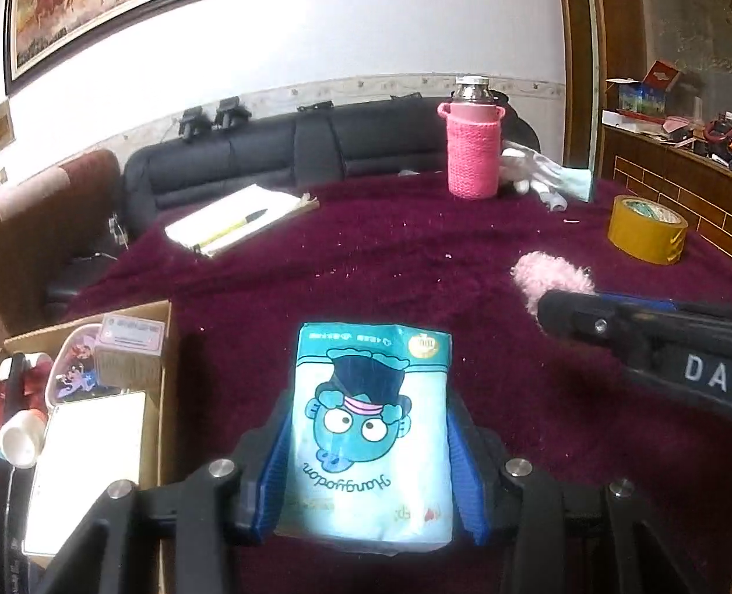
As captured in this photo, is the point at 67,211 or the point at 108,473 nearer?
the point at 108,473

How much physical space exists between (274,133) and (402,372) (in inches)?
55.80

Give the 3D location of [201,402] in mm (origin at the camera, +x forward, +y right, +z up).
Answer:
(220, -113, -72)

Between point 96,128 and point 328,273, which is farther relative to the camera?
point 96,128

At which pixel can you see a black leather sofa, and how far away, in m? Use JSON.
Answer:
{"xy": [284, 151], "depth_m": 1.309}

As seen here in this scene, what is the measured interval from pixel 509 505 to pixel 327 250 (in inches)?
13.96

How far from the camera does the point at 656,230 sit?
12.22 inches

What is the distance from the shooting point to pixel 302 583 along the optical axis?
4.77 inches

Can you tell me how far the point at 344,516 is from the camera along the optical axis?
0.085 m

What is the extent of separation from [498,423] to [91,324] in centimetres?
31.2

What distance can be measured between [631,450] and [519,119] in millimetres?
1582

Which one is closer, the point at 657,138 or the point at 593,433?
the point at 593,433

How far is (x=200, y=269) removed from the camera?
0.388 m

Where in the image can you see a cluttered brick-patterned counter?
(721, 191)

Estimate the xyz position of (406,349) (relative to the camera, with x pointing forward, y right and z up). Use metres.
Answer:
(0.120, 0.014, -0.018)

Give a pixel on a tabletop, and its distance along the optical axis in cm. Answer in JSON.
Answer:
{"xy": [400, 285], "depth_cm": 32.4}

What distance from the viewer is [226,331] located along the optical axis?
11.34 inches

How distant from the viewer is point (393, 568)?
0.414ft

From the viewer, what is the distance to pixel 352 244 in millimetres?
406

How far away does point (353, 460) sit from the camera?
0.095m
